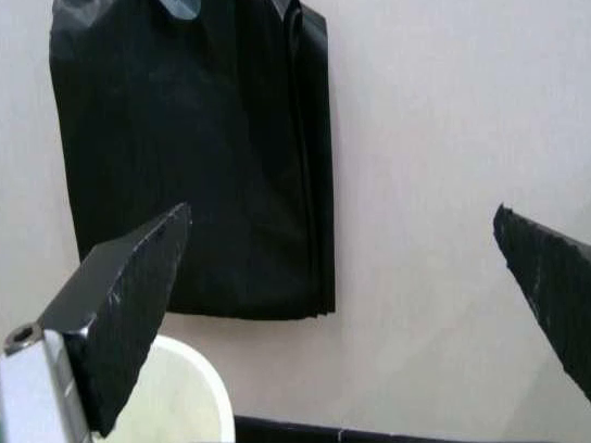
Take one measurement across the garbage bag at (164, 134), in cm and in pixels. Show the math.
Actual size: about 31.8 cm
Opposite edges: (62, 138), (330, 128)
Size in pixels = sqrt((330 - 62)^2 + (138 - 128)^2) = 268 px
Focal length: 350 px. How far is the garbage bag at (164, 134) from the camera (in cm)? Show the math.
Distance = focal length * actual size / size in pixels = 350 * 31.8 / 268 = 41.5 cm
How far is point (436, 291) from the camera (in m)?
0.484
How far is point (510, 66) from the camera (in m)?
0.414
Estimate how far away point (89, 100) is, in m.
0.409
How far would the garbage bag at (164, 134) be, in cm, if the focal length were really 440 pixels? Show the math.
Distance = focal length * actual size / size in pixels = 440 * 31.8 / 268 = 52.2 cm
